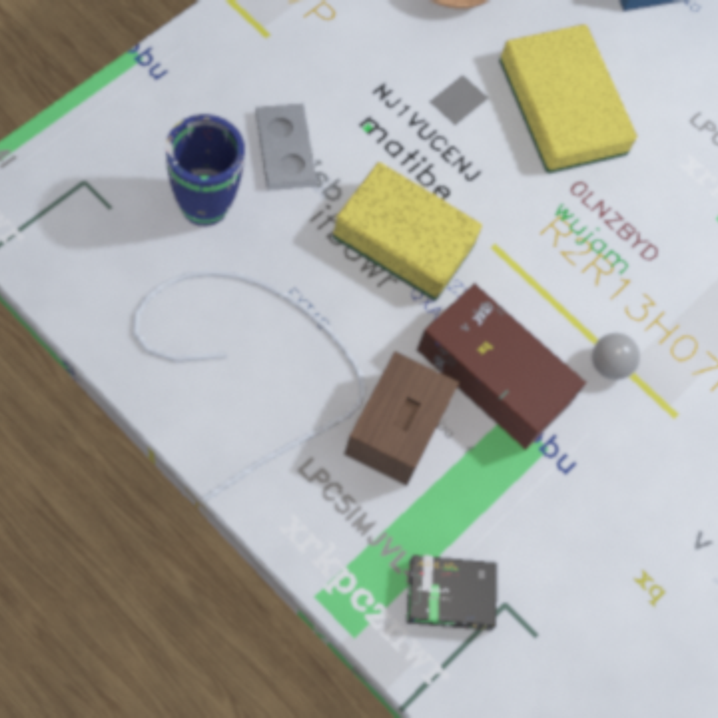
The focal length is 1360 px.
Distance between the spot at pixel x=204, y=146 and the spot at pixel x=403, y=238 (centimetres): 14.6 cm
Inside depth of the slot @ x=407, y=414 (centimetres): 0.5 cm
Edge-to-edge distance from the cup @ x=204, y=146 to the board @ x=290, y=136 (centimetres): 2.6 cm
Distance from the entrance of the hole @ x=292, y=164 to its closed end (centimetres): 0.5 cm
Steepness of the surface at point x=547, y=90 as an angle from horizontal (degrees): 0°
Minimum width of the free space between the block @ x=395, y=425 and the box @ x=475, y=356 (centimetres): 1.1 cm
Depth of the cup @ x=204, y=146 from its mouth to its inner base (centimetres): 7.1 cm
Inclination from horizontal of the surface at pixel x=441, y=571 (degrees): 0°
